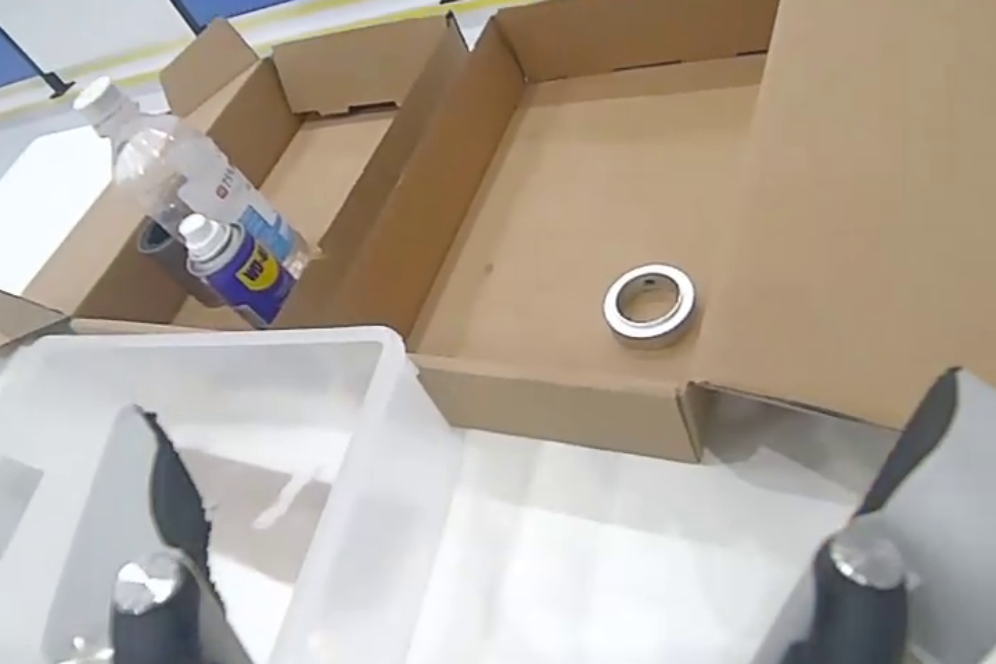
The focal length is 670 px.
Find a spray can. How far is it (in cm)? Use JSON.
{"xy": [225, 255], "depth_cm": 40.2}
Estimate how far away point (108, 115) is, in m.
0.391
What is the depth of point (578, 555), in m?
0.318
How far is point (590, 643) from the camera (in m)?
0.295
